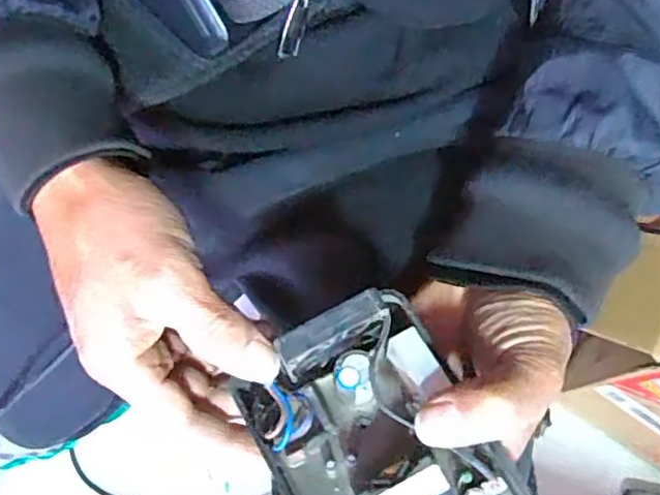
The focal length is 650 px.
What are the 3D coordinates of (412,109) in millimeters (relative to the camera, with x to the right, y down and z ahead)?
(46, -77, 385)

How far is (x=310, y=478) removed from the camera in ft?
0.919

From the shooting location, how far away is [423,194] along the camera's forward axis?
390 mm

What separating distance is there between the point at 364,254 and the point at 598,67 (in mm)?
166

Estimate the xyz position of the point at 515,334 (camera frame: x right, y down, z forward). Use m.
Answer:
(0.078, 0.038, 0.277)

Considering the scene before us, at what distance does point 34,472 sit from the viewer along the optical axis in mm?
754

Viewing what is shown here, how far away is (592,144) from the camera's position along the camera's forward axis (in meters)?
0.307

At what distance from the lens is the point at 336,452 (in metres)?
0.283

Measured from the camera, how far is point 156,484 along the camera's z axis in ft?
2.495

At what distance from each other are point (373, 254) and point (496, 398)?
0.173 meters

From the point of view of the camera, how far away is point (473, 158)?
379 millimetres

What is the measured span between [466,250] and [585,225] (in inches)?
2.18

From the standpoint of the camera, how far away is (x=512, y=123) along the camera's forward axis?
1.112 feet

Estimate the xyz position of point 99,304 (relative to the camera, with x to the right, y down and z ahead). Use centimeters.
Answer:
(-9.6, 2.5, 26.4)

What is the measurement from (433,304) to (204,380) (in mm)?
119

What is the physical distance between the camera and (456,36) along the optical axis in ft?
1.210
